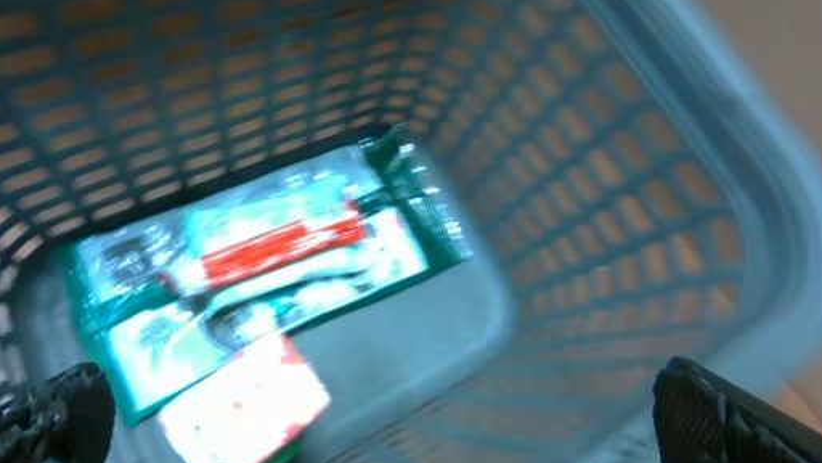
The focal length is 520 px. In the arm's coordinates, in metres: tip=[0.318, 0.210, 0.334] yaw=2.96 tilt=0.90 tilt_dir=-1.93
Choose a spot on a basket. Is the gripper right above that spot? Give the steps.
Basket: pixel (124, 61)
Spot straight below the gripper: (297, 423)
Gap right in the picture ≈ -0.110 m
Gap up in the picture ≈ 0.178 m
Picture right, in the arm's axes = (cos(yaw), sin(yaw)) = (cos(2.96), sin(2.96)) = (-0.984, 0.181)
Picture up, in the arm's axes = (-sin(yaw), cos(yaw)) = (-0.181, -0.984)
Move = gap right × picture right + gap up × picture up = -0.110 × (-0.984, 0.181) + 0.178 × (-0.181, -0.984) = (0.076, -0.195) m
Target = tip + move = (0.318, 0.210) + (0.076, -0.195) = (0.394, 0.015) m
Distance to move = √(0.076² + (-0.195)²) = 0.209 m
Lined up (within 0.02 m)? 0.209 ≥ 0.02, so no
